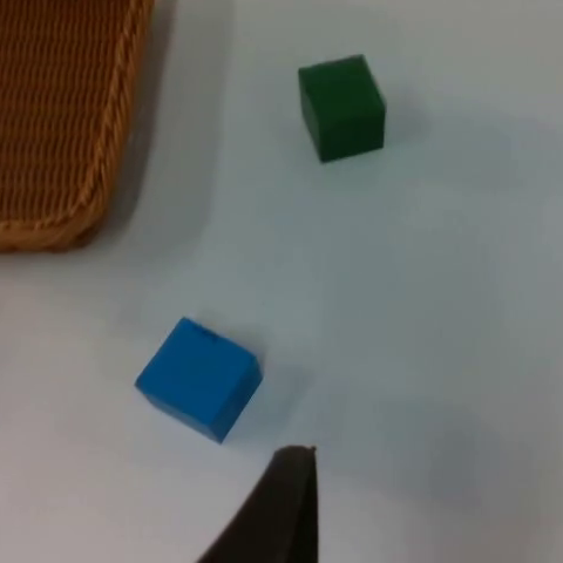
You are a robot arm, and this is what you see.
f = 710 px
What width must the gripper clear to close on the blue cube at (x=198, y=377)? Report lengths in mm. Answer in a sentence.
A gripper closing on the blue cube at (x=198, y=377) needs an opening of about 61 millimeters.
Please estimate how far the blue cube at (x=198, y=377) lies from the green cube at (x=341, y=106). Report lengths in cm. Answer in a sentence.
Measured in 3D, the distance from the blue cube at (x=198, y=377) to the green cube at (x=341, y=106) is 20.6 centimeters.
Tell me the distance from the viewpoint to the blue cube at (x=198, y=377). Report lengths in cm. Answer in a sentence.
The distance from the camera to the blue cube at (x=198, y=377) is 40.2 centimeters.
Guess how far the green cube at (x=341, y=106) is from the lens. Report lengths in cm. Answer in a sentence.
The range from the camera to the green cube at (x=341, y=106) is 48.0 centimeters.
